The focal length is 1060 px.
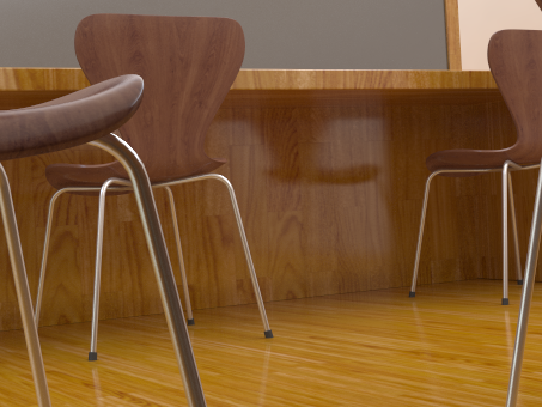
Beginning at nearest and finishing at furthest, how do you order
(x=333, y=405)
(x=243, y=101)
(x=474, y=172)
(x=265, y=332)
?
(x=333, y=405) < (x=265, y=332) < (x=243, y=101) < (x=474, y=172)

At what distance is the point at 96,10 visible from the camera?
2853 millimetres

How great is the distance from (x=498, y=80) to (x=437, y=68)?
764 mm

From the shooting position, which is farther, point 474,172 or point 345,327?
point 474,172

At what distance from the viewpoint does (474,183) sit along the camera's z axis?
347cm

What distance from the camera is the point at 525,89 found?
2761 millimetres

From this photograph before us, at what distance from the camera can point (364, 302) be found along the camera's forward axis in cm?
292

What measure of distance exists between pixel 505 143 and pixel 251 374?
5.80 ft

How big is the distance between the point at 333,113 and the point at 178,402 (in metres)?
1.74

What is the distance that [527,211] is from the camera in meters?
3.29

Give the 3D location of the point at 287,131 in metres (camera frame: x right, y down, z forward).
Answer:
(0.05, -0.21, 3.11)

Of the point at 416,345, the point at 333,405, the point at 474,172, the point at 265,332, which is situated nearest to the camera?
the point at 333,405

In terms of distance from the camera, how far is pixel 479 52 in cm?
452

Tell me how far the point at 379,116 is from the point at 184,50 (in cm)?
122

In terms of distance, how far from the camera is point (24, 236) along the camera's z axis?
8.80ft

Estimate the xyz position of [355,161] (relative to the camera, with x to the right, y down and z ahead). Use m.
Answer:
(0.25, -0.13, 3.24)

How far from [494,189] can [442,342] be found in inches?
55.0

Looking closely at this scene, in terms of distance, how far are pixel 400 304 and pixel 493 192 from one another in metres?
0.75

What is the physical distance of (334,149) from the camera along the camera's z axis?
3197 mm

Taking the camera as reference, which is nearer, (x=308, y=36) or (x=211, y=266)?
(x=211, y=266)

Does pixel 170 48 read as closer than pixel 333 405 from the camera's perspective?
No

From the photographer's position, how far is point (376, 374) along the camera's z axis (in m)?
1.77

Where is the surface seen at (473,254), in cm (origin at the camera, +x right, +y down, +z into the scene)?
(64, 16, 347)
